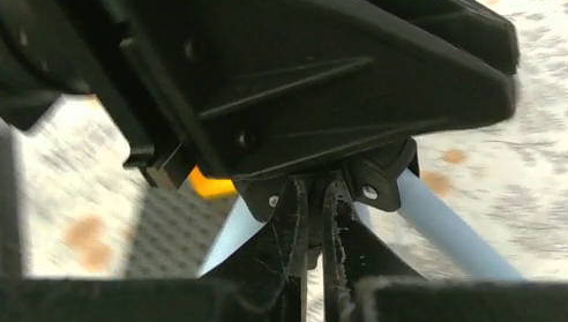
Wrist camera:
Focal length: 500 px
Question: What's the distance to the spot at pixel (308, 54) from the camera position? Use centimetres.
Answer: around 12.1cm

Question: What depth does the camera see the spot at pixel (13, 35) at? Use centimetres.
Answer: around 15.0cm

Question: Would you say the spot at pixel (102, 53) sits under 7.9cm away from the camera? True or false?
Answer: false

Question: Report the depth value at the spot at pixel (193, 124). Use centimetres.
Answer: around 13.2cm

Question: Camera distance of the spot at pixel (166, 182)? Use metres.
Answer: around 0.142m

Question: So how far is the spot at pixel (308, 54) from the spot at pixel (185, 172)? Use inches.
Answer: around 2.0in

